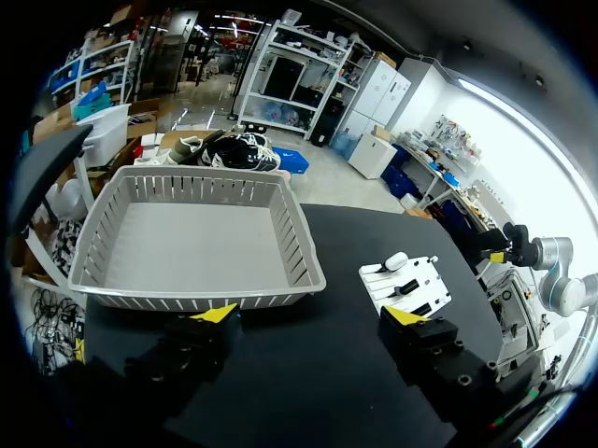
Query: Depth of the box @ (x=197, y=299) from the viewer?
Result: About 168 millimetres.
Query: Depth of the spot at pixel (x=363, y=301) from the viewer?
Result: About 341 millimetres.
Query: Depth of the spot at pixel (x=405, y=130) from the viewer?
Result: About 3125 millimetres.
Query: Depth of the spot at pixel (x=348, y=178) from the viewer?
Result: About 2606 millimetres.
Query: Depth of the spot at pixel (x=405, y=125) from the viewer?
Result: About 3035 millimetres.
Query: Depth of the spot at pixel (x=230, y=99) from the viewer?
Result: About 3098 millimetres.
